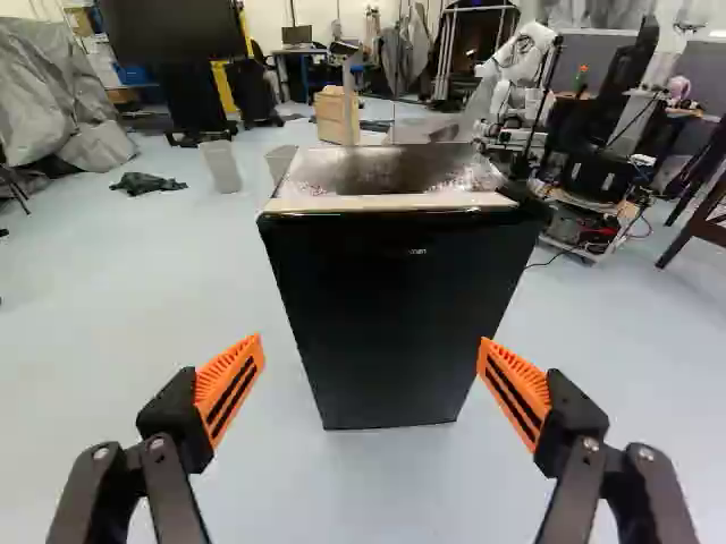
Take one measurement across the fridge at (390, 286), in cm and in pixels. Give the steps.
Actual span ≈ 46.7 cm
Opposite edges: (278, 289), (518, 283)
Span in the image = √((518 - 278)² + (289 - 283)²) = 240 px
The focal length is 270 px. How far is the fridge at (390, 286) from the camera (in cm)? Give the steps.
Distance from the camera = focal length × actual span / span in the image = 270 × 46.7 / 240 = 52.5 cm
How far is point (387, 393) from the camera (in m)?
0.793
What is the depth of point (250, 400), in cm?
103.1
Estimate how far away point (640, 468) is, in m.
0.094
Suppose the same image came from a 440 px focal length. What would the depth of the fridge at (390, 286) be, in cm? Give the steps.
Distance from the camera = focal length × actual span / span in the image = 440 × 46.7 / 240 = 85.6 cm
